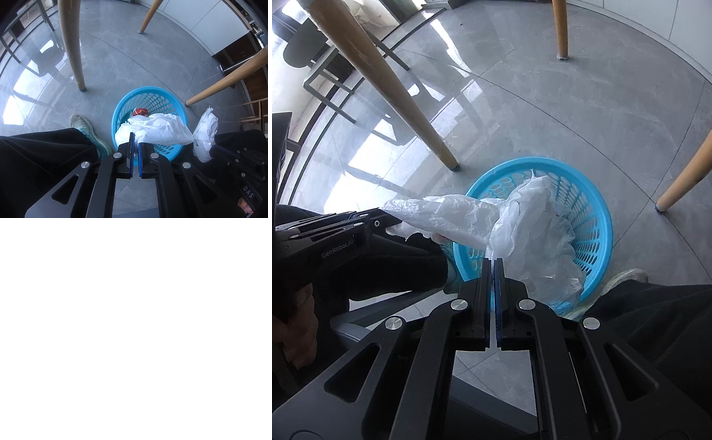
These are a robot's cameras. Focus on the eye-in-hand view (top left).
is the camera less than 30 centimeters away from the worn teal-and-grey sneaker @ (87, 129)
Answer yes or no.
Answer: no
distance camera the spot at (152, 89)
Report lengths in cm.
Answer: The spot at (152, 89) sits about 33.2 centimeters away.
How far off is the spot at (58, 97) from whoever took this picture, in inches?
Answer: The camera is 18.8 inches from the spot at (58, 97).
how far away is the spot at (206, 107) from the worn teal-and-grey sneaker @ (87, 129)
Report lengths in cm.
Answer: Roughly 86.2 centimeters.
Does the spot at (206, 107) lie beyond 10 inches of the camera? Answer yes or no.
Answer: yes
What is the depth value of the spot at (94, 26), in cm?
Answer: Its depth is about 58.6 centimeters.
